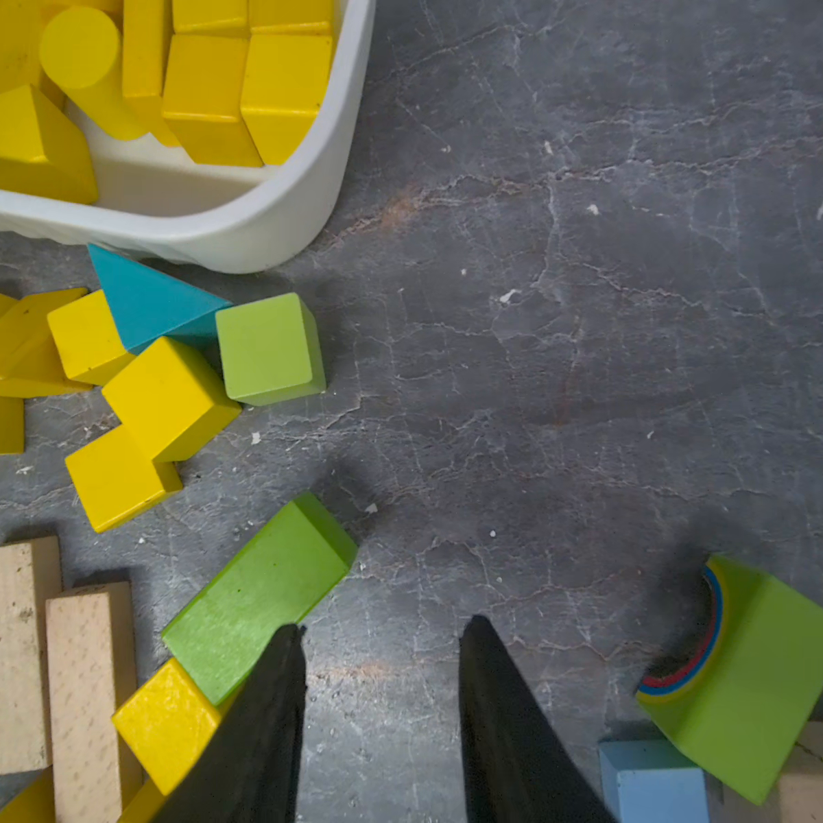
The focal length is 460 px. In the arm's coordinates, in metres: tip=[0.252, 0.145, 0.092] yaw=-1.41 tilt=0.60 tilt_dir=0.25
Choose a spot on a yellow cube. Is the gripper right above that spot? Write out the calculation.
Yellow cube: pixel (164, 719)
Spot straight below the gripper: (392, 571)
Error right in the picture ~ -0.073 m
Error up in the picture ~ -0.039 m
Picture right, in the arm's axes = (cos(yaw), sin(yaw)) = (cos(-1.41), sin(-1.41)) = (0.160, -0.987)
Picture up, in the arm's axes = (-sin(yaw), cos(yaw)) = (0.987, 0.160)
Move = error right * picture right + error up * picture up = -0.073 * (0.160, -0.987) + (-0.039) * (0.987, 0.160) = (-0.050, 0.066) m
Goal = tip + move = (0.252, 0.145) + (-0.050, 0.066) = (0.202, 0.211) m
Distance to move = sqrt((-0.050)**2 + 0.066**2) = 0.083 m
Lined up (within 0.02 m)? 0.083 >= 0.02, so no
